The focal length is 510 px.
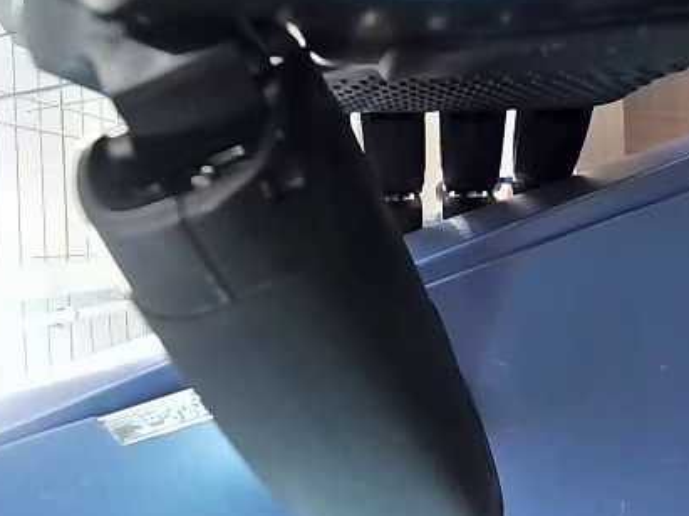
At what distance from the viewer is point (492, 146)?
123 millimetres

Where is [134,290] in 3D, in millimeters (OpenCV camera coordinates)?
(-26, 4, 65)

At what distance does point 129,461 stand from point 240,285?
0.293 ft

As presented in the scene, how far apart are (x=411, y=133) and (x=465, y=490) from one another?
7.8 cm

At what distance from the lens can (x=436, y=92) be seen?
8.6 centimetres

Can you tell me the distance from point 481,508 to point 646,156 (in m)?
0.083

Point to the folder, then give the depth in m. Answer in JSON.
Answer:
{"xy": [646, 389], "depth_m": 0.115}

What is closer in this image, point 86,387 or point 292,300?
point 292,300

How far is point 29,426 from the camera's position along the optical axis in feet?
0.428

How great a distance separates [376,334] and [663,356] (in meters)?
0.081

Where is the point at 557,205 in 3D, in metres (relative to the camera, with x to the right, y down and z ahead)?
(0.047, -0.011, 0.106)

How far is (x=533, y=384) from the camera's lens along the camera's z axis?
0.382ft

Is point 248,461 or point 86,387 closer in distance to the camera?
point 248,461

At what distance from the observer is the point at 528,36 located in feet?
0.184

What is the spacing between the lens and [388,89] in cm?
8.7

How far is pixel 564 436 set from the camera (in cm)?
12.0

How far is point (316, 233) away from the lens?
0.061 m
